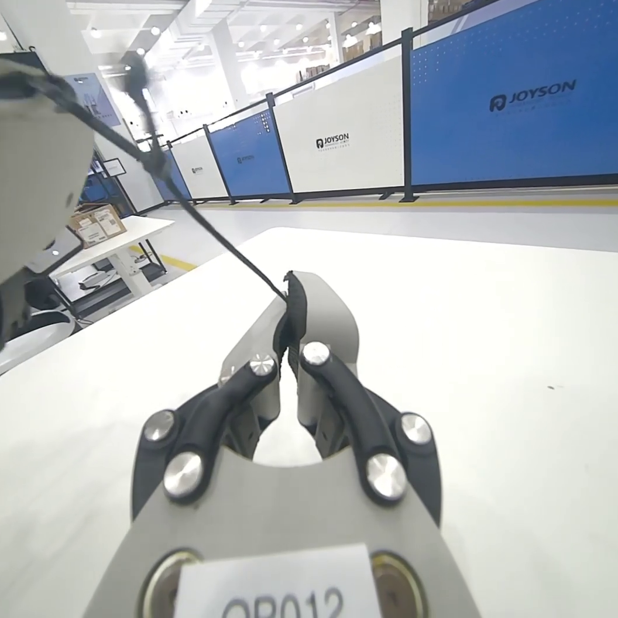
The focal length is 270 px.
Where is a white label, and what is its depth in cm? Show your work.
Pixel: (329, 582)
Edge pixels: (179, 581), (373, 581)
Size in pixels = 373 − 179 = 194 px
True size ≈ 3.4 cm
Depth = focal length × true size ÷ size in pixels = 270 × 3.4 ÷ 194 = 4.7 cm
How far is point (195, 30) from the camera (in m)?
4.464
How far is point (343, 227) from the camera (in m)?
2.166
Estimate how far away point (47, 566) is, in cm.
17.3
